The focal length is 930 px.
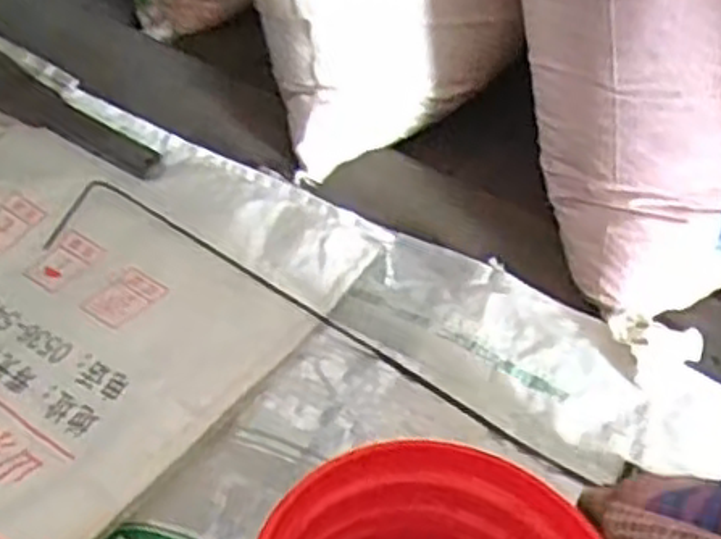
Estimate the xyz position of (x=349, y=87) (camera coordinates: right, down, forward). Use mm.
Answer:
(-11, -177, 912)

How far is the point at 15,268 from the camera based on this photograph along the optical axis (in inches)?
33.10

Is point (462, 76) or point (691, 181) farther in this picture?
point (462, 76)

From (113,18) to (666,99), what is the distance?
683mm

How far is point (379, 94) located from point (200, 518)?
1.475ft

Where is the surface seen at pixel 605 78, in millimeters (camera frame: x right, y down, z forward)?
(185, -144, 713)

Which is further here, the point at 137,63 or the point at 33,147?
the point at 137,63

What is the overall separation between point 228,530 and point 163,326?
198mm

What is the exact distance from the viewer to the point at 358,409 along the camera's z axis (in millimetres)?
719

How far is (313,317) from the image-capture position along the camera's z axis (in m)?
0.777

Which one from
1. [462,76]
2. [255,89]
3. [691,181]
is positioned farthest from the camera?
[255,89]

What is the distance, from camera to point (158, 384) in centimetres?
74.1

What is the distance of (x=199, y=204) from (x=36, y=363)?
21.0 centimetres

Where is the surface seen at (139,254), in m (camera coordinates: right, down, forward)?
(-0.198, -0.014, 0.833)

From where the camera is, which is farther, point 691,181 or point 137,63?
point 137,63

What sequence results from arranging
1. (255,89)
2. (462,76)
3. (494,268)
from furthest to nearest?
(255,89) → (462,76) → (494,268)

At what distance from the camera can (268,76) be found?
3.311ft

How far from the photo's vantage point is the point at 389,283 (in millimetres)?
806

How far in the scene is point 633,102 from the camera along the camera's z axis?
0.709 m

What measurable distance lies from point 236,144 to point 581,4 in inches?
15.74

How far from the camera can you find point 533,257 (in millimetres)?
845

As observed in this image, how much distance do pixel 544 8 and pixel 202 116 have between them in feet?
1.286

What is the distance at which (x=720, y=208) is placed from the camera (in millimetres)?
731
